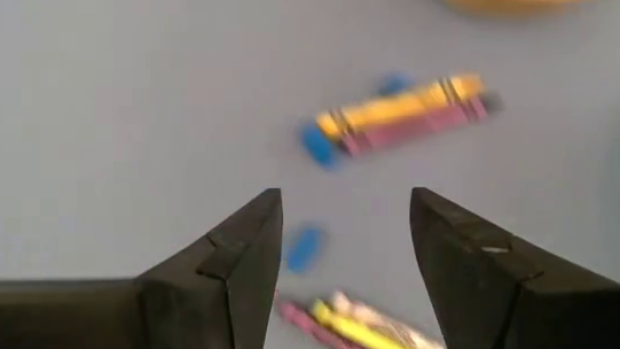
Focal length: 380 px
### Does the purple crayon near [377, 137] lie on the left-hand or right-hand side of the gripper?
Right for the purple crayon near [377, 137].

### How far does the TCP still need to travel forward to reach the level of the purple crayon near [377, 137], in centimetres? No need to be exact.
Roughly 9 centimeters.

